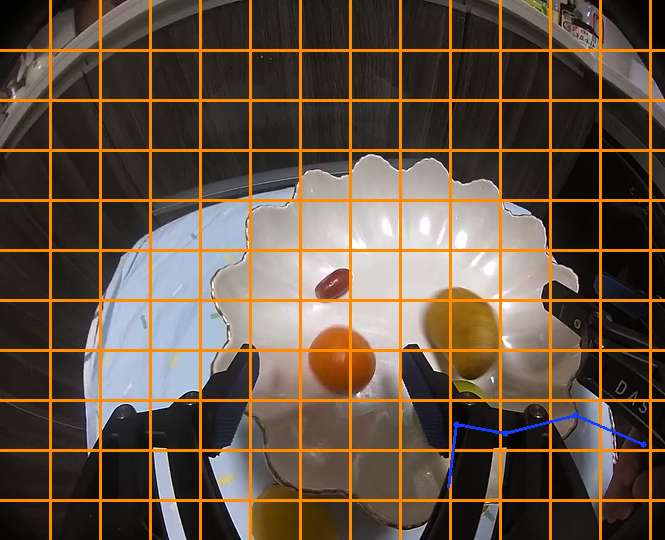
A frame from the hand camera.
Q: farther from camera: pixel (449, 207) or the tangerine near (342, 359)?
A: pixel (449, 207)
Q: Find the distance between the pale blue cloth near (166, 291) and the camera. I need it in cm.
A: roughly 22.7 cm
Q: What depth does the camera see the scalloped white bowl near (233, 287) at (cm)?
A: roughly 16.3 cm
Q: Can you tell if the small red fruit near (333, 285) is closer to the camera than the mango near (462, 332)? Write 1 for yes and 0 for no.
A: 0
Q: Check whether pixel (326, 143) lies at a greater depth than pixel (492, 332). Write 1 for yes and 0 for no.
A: 1
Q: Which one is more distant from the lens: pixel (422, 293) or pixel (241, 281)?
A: pixel (422, 293)
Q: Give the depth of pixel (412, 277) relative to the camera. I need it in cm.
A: roughly 22.5 cm
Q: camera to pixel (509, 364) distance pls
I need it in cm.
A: roughly 16.8 cm
